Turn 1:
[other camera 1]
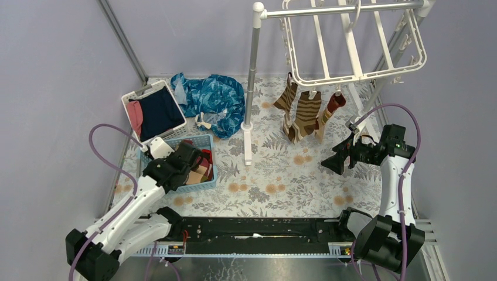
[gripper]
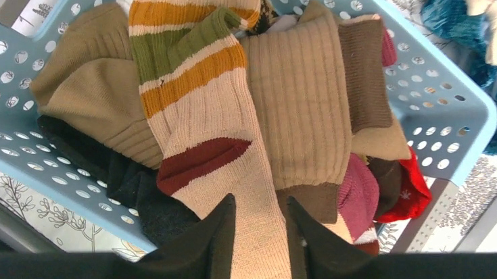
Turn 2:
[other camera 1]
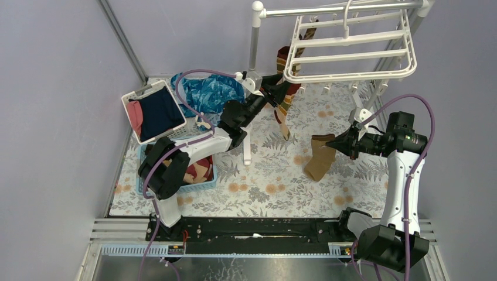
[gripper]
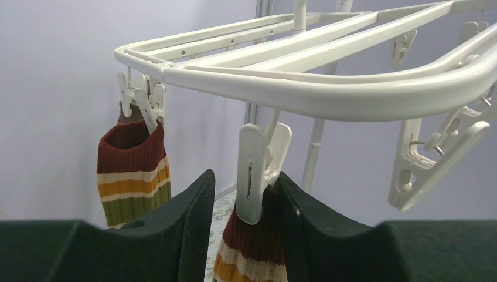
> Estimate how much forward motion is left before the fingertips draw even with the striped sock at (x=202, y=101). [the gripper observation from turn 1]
Around 6 cm
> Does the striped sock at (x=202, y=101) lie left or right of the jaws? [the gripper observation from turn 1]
Left
